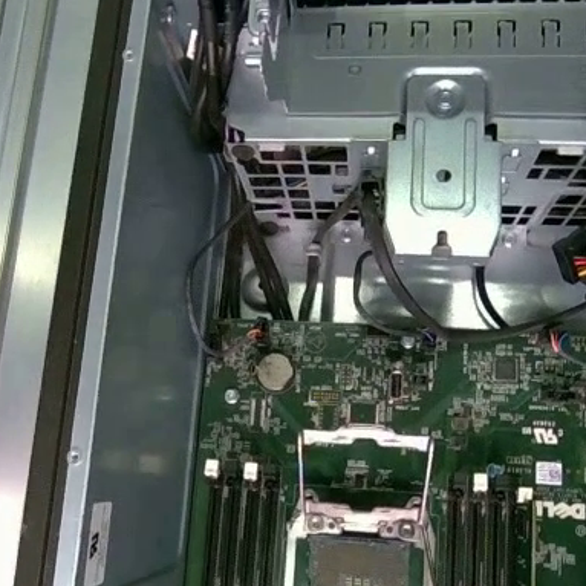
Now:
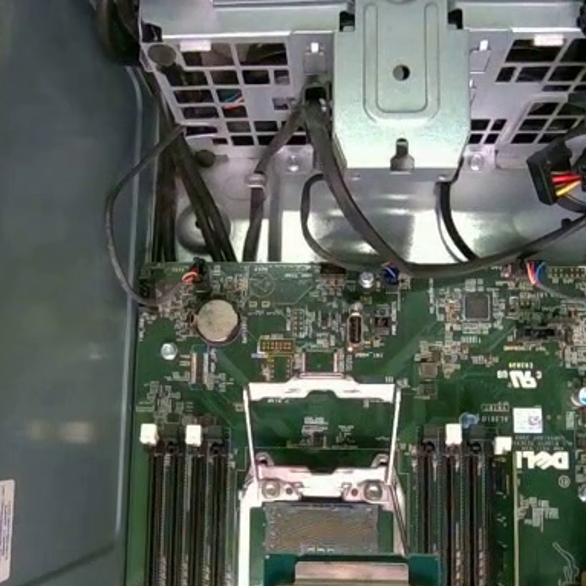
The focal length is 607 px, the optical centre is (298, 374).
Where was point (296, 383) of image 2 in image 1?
[343, 431]
